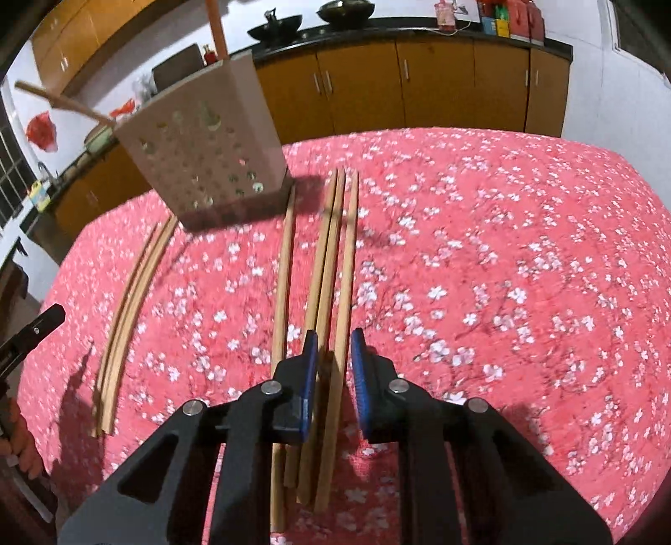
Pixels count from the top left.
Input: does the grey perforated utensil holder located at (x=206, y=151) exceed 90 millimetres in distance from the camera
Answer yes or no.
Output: Yes
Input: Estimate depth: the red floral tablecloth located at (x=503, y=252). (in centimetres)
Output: I'd estimate 15.8 centimetres.
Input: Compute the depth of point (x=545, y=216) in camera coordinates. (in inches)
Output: Around 6.7 inches.
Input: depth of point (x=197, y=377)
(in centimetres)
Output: Roughly 14.6 centimetres from the viewpoint.
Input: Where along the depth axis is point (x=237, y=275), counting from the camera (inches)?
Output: Somewhere near 7.6 inches.
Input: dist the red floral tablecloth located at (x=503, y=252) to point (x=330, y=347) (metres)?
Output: ~0.138 metres
